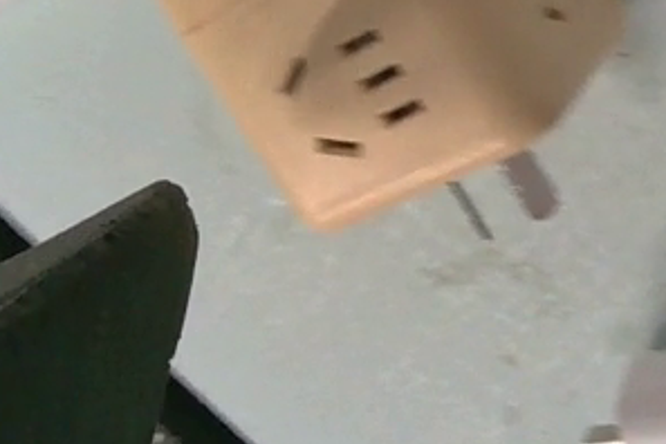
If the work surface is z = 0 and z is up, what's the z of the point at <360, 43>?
Roughly 0.056 metres.
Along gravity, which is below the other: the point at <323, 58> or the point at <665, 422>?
The point at <665, 422>.
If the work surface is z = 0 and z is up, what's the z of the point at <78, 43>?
Roughly 0.000 metres.
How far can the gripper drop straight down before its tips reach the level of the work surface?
Roughly 0.060 metres.
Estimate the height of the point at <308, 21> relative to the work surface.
Roughly 0.056 metres.
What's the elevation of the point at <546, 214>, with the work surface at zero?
Roughly 0.000 metres.
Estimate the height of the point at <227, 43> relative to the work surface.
Roughly 0.057 metres.
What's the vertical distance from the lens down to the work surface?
Roughly 0.180 metres.
